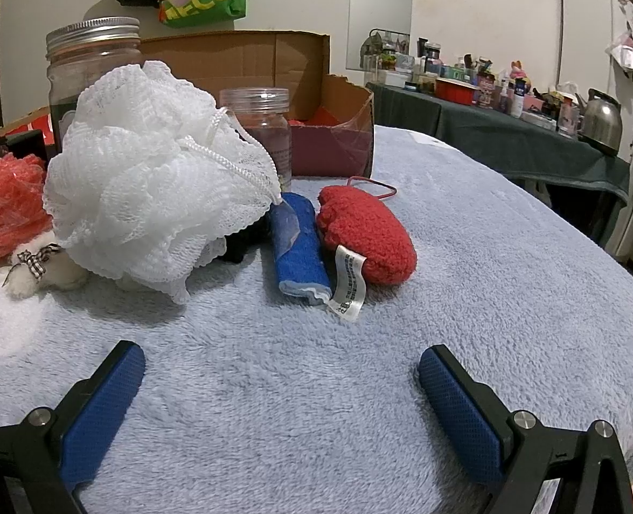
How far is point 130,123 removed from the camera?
96 mm

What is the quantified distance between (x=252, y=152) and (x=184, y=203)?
0.138 ft

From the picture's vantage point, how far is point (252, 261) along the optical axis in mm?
168

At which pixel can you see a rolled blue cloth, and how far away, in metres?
(302, 248), 0.151 metres

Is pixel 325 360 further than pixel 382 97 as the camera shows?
No

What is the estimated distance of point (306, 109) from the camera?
46.9cm

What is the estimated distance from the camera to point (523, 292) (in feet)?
0.538

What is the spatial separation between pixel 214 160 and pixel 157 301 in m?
0.068

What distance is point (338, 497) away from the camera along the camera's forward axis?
74mm

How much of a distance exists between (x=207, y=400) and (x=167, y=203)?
0.217ft

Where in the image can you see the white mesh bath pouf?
(154,189)

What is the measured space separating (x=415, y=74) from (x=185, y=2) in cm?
95.7

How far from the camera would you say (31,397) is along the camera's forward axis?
0.080m

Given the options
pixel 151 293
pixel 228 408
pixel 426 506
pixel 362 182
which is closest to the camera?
pixel 426 506

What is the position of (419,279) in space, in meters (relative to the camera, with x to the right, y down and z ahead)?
(0.054, 0.012, 0.167)

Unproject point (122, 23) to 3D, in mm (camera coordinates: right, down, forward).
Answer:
(-98, -123, 120)

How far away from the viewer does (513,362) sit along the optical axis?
0.394 feet

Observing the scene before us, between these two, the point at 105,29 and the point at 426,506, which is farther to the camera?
the point at 105,29

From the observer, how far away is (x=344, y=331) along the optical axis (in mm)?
132
